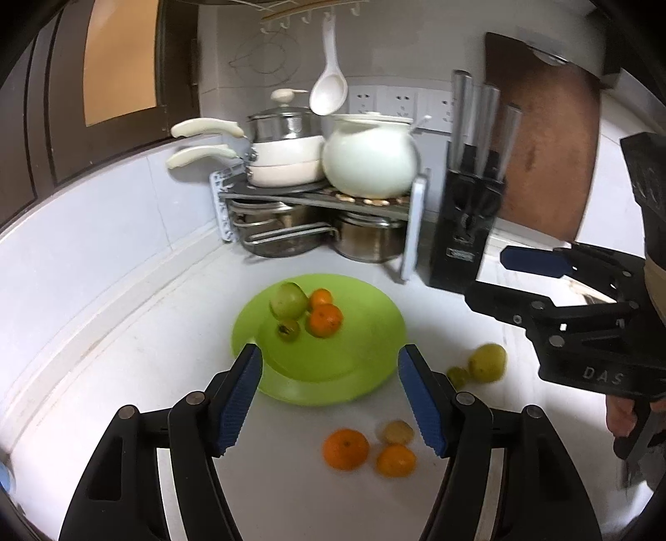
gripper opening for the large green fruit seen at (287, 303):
2 inches.
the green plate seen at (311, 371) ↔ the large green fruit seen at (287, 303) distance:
4 inches.
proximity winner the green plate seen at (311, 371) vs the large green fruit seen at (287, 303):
The green plate.
